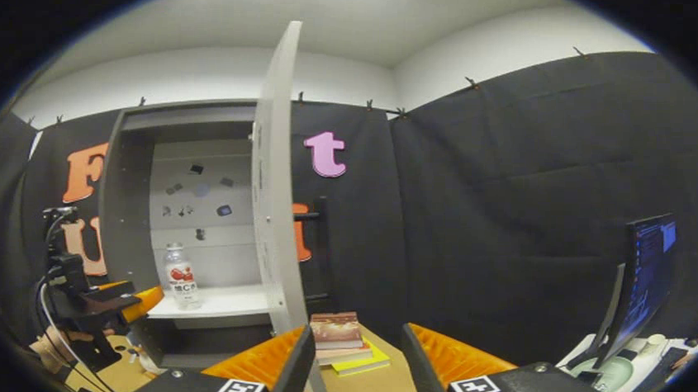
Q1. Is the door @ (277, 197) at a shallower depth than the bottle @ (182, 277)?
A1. yes

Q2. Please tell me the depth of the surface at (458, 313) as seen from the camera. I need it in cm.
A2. 102.2 cm

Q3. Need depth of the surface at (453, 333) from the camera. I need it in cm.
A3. 102.6 cm

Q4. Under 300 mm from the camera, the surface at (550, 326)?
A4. no

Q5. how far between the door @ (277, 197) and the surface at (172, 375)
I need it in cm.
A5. 16.5 cm

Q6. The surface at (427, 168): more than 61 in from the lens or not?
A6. no

